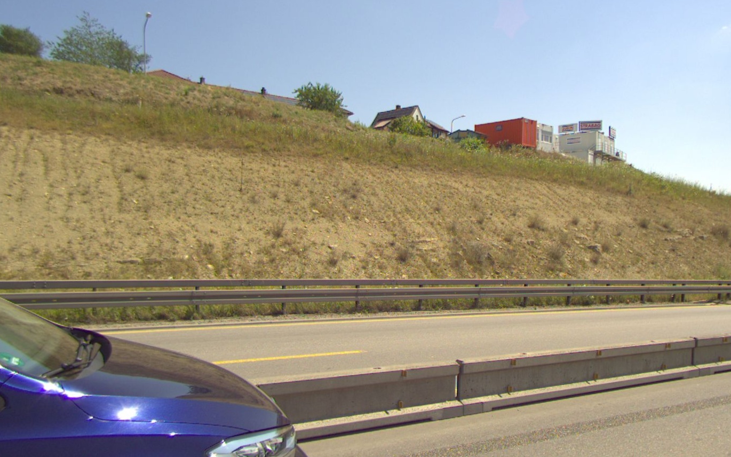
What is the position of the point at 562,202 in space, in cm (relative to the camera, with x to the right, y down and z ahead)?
(1185, -149, 3104)

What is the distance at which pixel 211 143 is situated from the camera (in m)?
23.5

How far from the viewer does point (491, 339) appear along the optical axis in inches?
363

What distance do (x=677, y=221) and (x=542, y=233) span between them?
48.7ft

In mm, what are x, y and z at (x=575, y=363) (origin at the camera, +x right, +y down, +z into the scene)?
(2407, 1486, 5820)

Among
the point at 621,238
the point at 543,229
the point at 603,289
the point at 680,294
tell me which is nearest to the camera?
the point at 603,289

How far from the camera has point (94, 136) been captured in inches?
822

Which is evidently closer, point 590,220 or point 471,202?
point 471,202

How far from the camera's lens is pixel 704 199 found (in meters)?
42.2

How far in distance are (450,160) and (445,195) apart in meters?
5.28

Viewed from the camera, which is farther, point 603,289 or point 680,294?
point 680,294

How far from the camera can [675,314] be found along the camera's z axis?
1416 cm

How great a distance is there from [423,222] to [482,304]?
8.44 m

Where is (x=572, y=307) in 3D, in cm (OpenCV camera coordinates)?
(621, 228, 1534)

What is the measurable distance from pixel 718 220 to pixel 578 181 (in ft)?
35.7

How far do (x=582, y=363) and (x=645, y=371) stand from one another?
1.10m

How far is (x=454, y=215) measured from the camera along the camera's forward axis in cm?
2473

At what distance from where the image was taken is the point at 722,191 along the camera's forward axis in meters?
45.5

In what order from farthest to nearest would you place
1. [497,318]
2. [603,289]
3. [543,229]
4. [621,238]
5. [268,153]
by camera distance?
[621,238]
[543,229]
[268,153]
[603,289]
[497,318]

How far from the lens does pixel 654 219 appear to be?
33568 millimetres

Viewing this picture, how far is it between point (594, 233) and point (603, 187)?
9481 mm

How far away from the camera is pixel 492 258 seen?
72.7ft

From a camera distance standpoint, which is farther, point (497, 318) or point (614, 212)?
point (614, 212)
